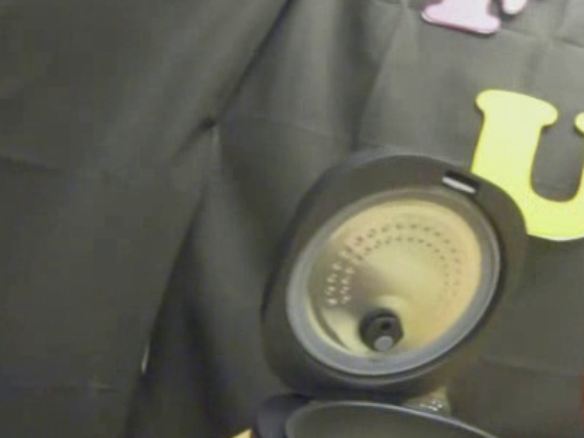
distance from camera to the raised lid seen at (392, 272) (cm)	42
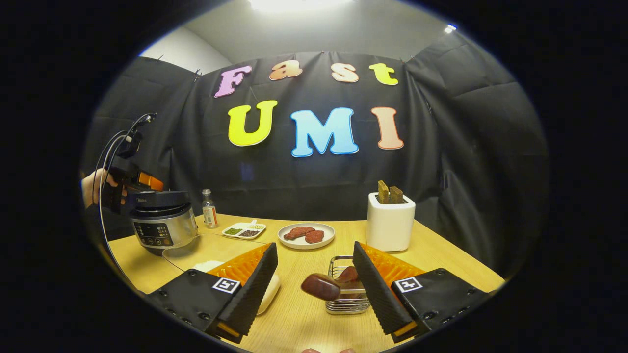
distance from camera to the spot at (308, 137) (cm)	78
